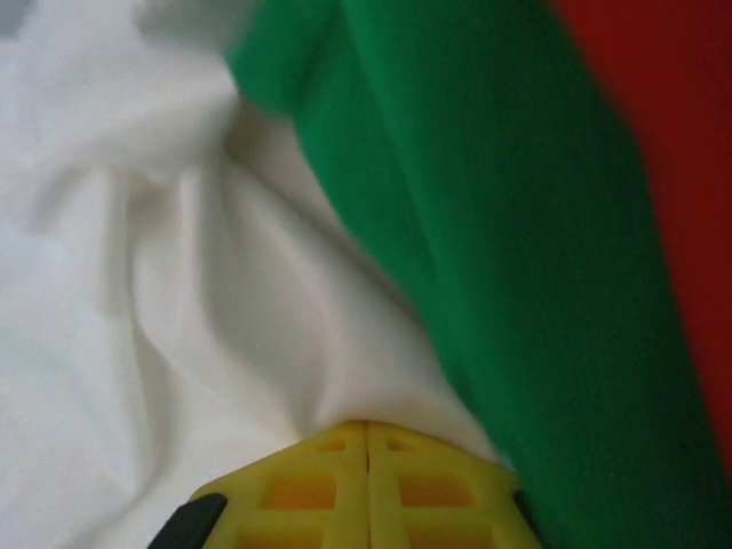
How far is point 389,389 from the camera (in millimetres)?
86

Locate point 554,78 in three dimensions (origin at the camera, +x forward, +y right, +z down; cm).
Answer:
(6.1, 2.7, -2.7)

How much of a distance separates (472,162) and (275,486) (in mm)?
56

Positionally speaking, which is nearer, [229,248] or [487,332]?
[487,332]

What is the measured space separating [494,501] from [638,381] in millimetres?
25

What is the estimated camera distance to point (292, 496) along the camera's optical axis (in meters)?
0.071

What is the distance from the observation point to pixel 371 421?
0.090m

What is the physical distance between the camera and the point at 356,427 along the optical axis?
0.085 metres

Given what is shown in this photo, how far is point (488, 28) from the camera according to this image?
0.194 ft

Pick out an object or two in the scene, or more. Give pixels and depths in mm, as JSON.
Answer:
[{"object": "green t-shirt", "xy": [492, 228], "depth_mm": 61}]

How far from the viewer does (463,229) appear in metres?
0.062

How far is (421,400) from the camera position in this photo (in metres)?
0.085

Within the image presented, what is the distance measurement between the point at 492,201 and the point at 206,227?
6.6cm

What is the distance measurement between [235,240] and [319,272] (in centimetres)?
2.3

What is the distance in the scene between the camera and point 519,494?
0.204 feet

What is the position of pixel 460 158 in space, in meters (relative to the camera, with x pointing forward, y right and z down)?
(0.060, 0.013, -0.016)

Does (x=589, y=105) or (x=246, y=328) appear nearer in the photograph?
(x=589, y=105)
